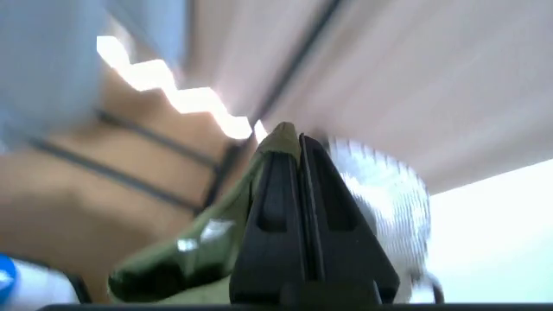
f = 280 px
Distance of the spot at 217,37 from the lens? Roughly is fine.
That's 70 cm.
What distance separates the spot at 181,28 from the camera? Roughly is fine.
Approximately 69 cm.
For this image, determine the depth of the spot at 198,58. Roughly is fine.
About 80 cm from the camera.
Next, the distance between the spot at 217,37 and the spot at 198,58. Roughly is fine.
Looks like 13 cm.
